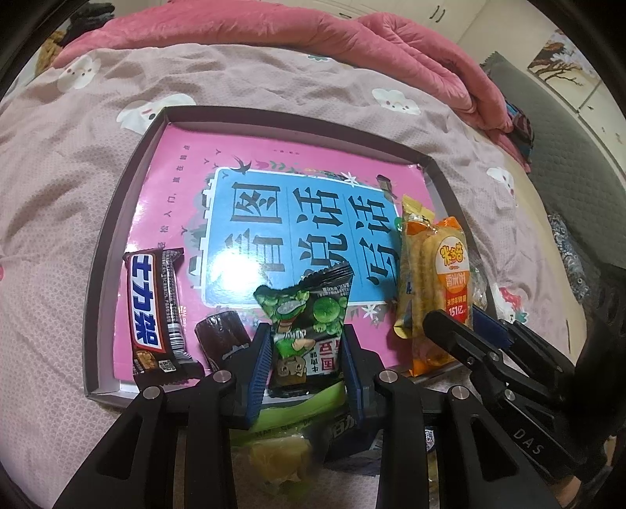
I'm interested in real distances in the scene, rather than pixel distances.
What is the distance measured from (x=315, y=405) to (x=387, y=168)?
0.242 m

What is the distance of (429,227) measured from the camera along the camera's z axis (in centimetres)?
13.8

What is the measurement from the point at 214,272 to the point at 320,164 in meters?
0.140

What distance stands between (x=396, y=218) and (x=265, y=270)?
0.135 metres

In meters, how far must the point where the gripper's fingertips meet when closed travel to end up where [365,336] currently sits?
0.048

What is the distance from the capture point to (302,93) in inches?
9.80

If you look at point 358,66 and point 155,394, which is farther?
point 358,66

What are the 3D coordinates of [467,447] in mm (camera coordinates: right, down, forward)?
(44, 49, 41)

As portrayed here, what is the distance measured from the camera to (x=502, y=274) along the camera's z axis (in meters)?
0.265

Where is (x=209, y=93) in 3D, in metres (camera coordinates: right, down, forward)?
(-0.112, -0.198, 0.204)

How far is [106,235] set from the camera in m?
0.103

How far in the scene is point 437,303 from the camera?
0.130 m

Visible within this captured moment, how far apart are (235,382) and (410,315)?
11.7 cm

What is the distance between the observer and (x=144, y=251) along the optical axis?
11.7 cm

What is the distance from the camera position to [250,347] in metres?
0.096

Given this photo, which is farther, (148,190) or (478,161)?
(478,161)

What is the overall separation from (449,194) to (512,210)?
0.198 m

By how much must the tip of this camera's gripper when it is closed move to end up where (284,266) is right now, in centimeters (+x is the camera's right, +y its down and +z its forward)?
(-1.6, -3.6, 2.9)

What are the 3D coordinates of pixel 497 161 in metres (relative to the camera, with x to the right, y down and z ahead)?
(0.437, -0.248, 0.390)

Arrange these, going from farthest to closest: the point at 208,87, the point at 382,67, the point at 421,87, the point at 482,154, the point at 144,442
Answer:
the point at 421,87 > the point at 382,67 > the point at 482,154 > the point at 208,87 > the point at 144,442

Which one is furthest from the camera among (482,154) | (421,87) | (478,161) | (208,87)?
(421,87)

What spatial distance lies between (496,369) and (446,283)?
2.42 inches

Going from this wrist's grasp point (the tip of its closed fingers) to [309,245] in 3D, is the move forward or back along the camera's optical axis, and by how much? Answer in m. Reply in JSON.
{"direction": "forward", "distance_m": 0.040}

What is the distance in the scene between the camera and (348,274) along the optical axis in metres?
0.116

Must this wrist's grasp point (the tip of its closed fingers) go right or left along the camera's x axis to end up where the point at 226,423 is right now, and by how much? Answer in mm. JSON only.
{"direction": "left", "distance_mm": 26}

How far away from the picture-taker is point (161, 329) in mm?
102
